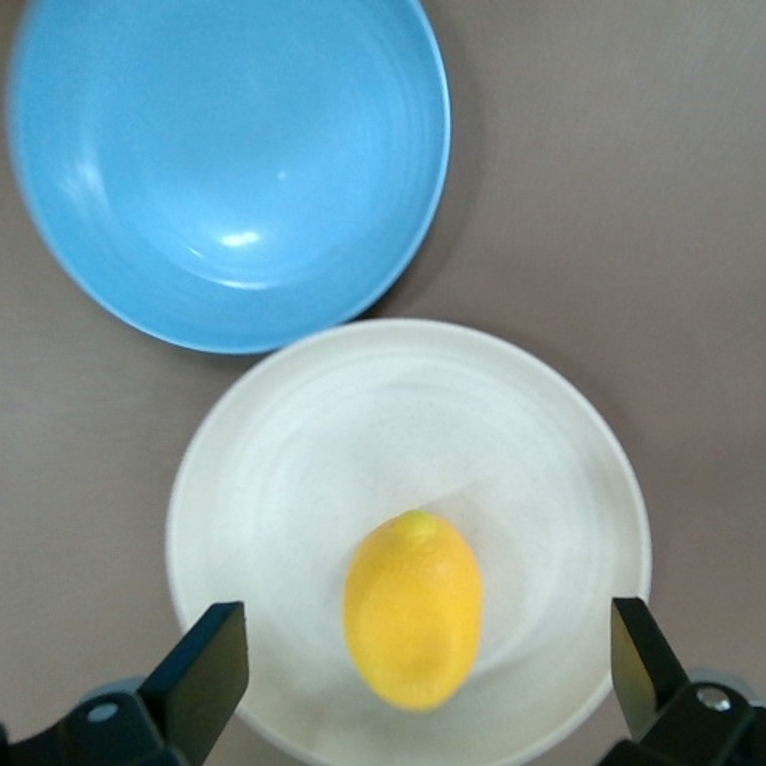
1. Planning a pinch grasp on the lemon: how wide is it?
Roughly 58 millimetres.
